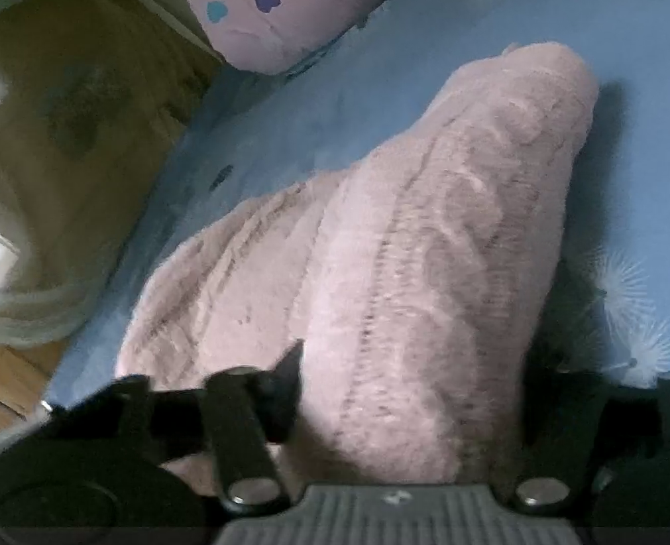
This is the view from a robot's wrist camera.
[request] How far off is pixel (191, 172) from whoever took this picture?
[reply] 1136 mm
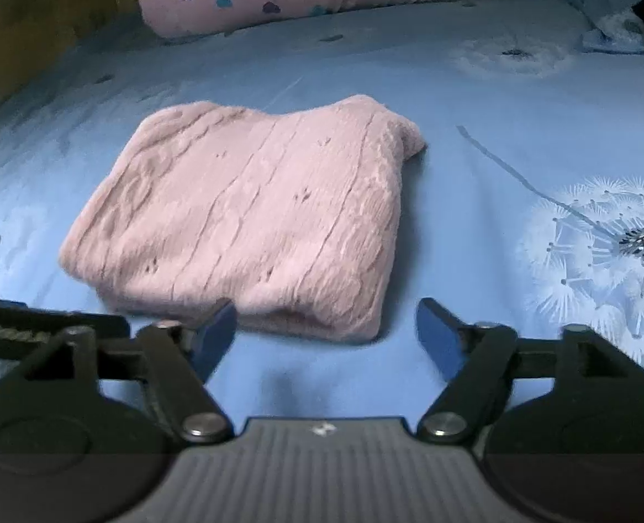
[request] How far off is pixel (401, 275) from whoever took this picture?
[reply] 223 mm
